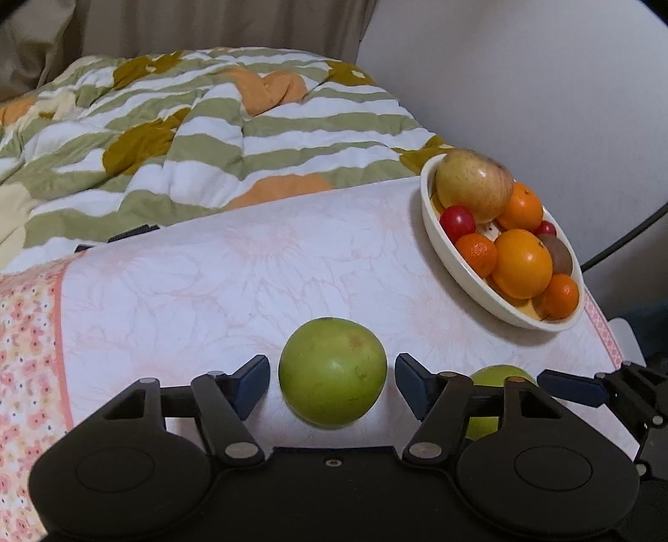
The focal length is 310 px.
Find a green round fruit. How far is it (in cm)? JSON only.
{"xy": [332, 365], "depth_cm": 12.9}
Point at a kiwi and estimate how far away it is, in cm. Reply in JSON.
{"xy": [562, 262], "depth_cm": 23.5}
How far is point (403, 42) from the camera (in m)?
0.819
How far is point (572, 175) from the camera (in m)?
0.561
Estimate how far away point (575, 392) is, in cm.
15.4
